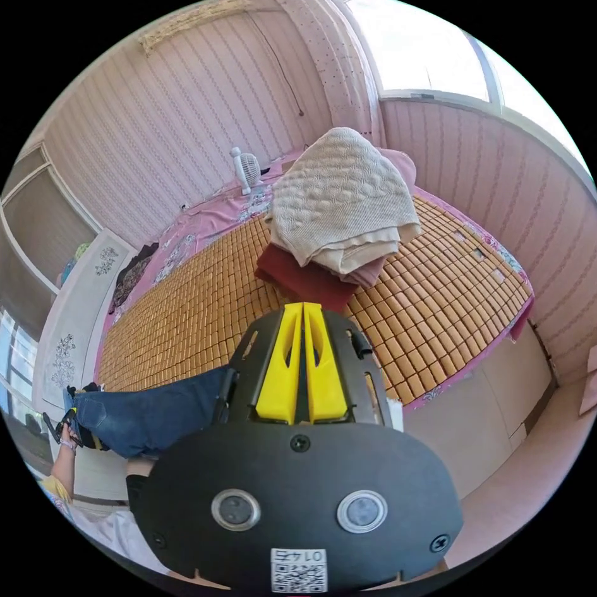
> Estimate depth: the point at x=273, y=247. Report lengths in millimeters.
Somewhere near 428 mm.
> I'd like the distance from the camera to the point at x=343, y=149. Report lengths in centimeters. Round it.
About 28 cm.
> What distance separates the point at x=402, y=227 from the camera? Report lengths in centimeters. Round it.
Maybe 27 cm.
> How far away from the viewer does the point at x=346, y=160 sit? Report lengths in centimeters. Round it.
Somewhere near 28 cm.
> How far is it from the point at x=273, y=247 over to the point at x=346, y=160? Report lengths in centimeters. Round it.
It comes to 26 cm.
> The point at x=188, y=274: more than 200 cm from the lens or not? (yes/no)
no
